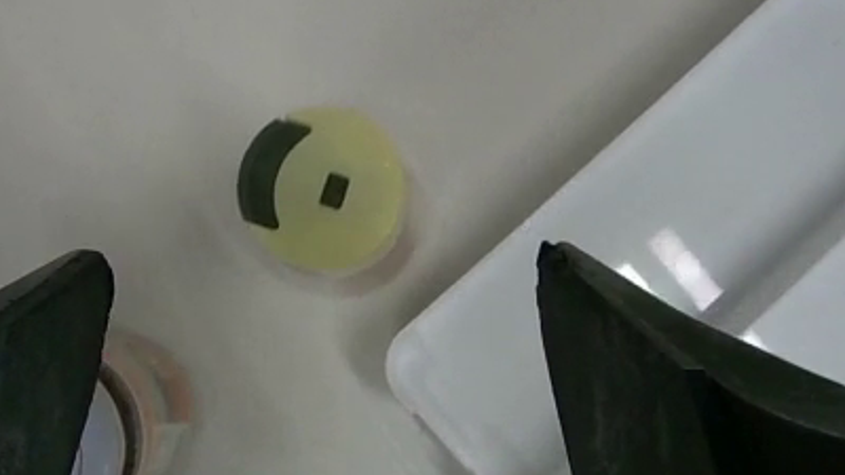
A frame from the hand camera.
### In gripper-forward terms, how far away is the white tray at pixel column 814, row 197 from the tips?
The remaining forward travel before the fingers are even with the white tray at pixel column 814, row 197 is 115 mm.

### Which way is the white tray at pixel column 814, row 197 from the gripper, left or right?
The lateral correction needed for the white tray at pixel column 814, row 197 is to the right.

